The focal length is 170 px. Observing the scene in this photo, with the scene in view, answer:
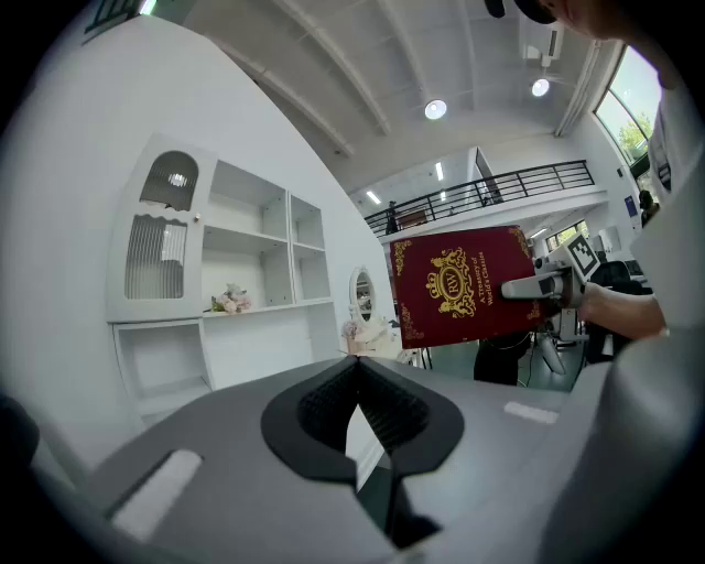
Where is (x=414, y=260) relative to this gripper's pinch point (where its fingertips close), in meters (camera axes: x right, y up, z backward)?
(0.078, 0.082, -0.123)

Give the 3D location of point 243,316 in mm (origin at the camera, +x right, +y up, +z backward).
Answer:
(-561, -184, -737)

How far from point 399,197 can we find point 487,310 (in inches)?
244.92

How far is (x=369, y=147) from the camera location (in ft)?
13.106

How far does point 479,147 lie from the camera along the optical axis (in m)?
3.478

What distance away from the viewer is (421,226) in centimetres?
399.8

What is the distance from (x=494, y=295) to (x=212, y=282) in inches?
37.38

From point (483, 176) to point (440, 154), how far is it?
160.8 cm

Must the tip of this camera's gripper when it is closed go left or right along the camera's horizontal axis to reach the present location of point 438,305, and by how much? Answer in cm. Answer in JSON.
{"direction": "right", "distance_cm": 10.7}

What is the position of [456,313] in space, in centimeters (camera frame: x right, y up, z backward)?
(13.8, -4.5, -20.5)

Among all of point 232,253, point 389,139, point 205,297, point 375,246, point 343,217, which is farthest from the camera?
point 389,139

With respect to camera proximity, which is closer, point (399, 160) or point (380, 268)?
point (380, 268)

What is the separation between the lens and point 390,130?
3.636 m

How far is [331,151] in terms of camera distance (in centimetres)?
392.5

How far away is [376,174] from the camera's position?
461.9 cm

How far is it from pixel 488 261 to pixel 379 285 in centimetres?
217.7

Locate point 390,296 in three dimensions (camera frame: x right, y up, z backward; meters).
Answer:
(0.579, -0.274, -2.700)

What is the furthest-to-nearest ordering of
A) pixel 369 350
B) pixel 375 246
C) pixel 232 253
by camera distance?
pixel 375 246 > pixel 369 350 > pixel 232 253

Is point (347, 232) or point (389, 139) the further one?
point (389, 139)

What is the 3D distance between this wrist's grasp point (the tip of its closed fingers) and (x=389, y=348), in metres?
1.507

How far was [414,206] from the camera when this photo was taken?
4.473 meters

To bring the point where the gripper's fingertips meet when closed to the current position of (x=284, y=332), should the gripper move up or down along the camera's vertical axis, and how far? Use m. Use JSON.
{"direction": "down", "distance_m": 0.257}

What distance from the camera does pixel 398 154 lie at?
4164 millimetres

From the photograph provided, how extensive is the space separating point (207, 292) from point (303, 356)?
68.2 cm

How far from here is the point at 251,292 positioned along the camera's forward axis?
79.2 cm

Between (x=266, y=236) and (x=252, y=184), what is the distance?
0.308 metres

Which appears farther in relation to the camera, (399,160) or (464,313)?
(399,160)
